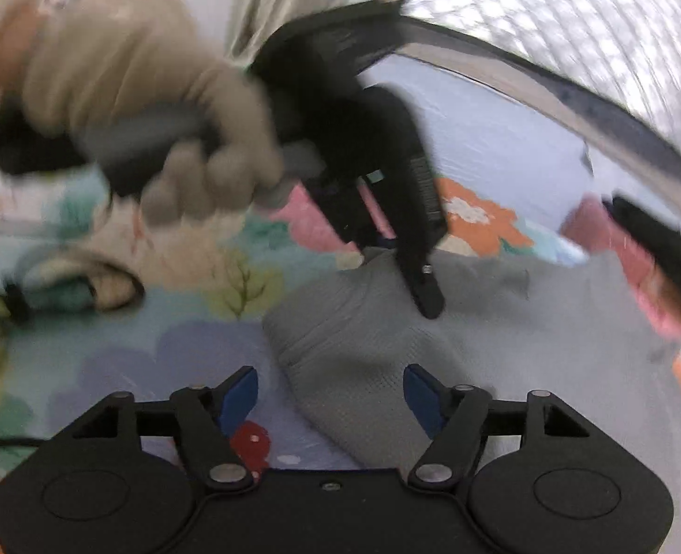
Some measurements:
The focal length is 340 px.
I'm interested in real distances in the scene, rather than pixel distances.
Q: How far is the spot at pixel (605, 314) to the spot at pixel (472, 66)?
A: ~701 millimeters.
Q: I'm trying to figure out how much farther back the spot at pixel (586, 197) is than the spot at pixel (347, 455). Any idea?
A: ~453 millimeters.
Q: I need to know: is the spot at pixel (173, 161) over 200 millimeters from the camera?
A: No.
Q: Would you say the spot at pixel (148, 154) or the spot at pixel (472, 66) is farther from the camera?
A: The spot at pixel (472, 66).
